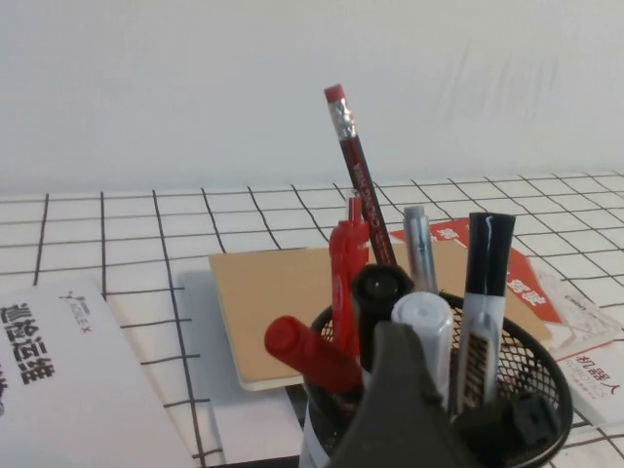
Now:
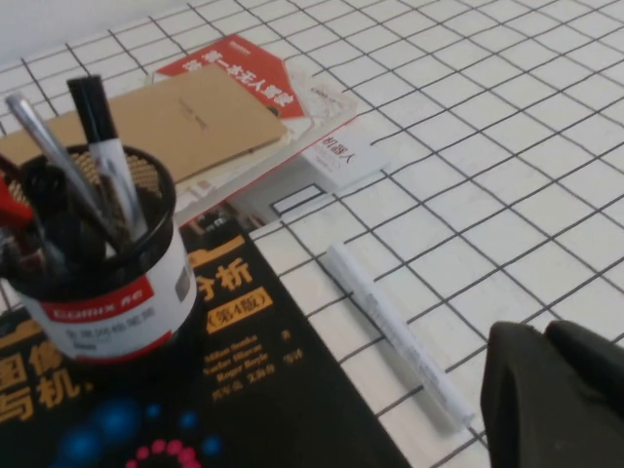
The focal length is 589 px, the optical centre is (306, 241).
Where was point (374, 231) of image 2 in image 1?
out of view
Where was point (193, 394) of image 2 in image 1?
out of view
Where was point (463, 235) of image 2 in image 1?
out of view
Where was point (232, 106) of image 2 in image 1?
hidden
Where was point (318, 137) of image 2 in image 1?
[573, 352]
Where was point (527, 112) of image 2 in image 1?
out of view
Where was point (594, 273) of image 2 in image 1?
out of view
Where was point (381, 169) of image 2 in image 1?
out of view
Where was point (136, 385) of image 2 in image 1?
out of view
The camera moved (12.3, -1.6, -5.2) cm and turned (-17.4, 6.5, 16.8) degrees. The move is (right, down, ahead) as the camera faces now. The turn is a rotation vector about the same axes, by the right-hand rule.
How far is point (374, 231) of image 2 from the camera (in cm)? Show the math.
Match in image 1: out of view, so can't triangulate
Depth ≈ 40.6 cm
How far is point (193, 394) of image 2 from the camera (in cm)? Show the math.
Match in image 1: out of view, so can't triangulate
Depth ≈ 29.7 cm
